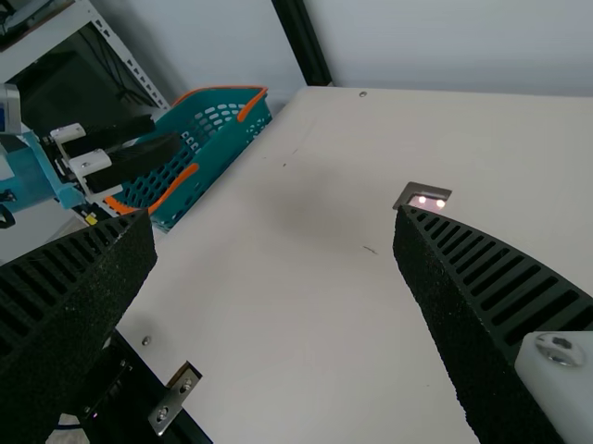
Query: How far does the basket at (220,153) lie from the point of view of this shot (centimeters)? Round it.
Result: about 70 cm
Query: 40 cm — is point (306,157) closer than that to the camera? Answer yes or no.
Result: no
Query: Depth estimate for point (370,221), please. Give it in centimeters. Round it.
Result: about 49 cm
